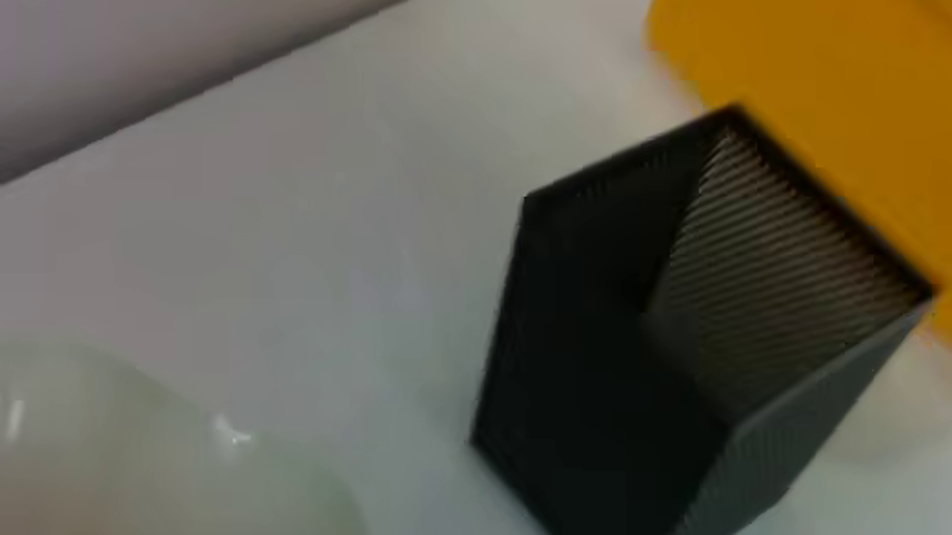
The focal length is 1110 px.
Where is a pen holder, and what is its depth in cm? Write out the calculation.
Location: (701, 310)
Edge pixels: (517, 492), (812, 180)
Apparent span = √((812 - 517)² + (492 - 180)²) = 429 px
Physical span ≈ 12.1 cm
Depth = focal length · physical span / apparent span = 1110 · 12.1 / 429 = 31.3 cm
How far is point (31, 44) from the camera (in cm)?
36.5
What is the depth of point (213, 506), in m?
0.31
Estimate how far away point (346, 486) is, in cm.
33.0
